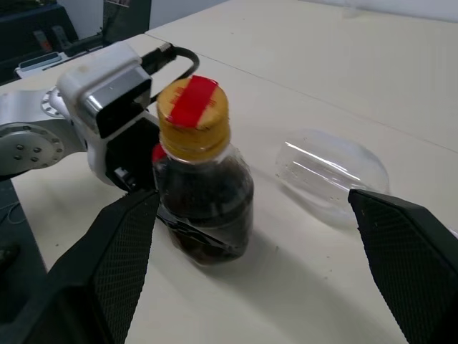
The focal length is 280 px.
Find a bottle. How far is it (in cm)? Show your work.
Position in the image: (204, 182)
Opposite edges: (156, 185), (242, 158)
Size in pixels = sqrt((242 - 156)^2 + (185 - 158)^2) = 90 px
Actual size: about 4.7 cm
Distance from the camera = focal length * actual size / size in pixels = 280 * 4.7 / 90 = 14.6 cm
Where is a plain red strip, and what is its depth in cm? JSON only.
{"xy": [191, 104], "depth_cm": 11.3}
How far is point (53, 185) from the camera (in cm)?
35.0
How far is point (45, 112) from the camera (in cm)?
22.6
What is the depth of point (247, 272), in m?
0.24
